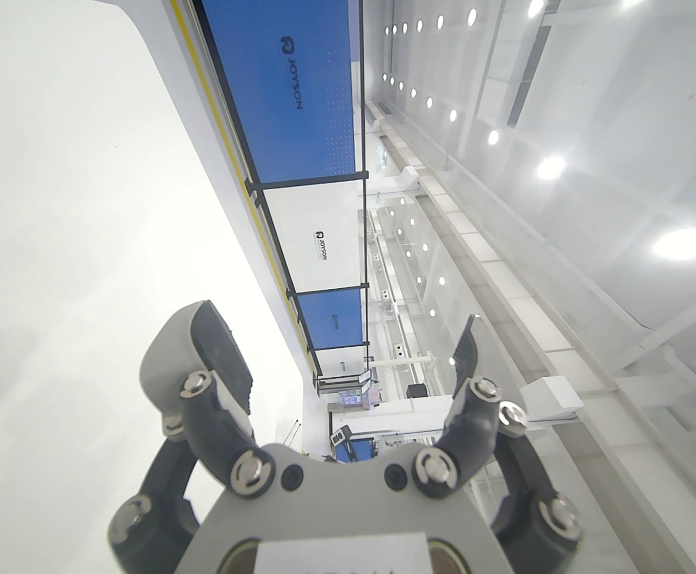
The 3D distance between the point at (544, 288) and the point at (75, 94) comes to 4.29 metres.
From the camera's viewpoint, the farther of the point at (349, 245) and the point at (472, 400) is the point at (349, 245).
The range from the camera to the point at (389, 345) is 5.38 metres.
Checking the point at (460, 160) against the point at (524, 273), the one with less depth is the point at (524, 273).
distance from the point at (460, 160) to the point at (349, 245) is roughly 3.51 metres
The actual distance between the point at (524, 273) and the point at (389, 345) is close to 2.80 metres.
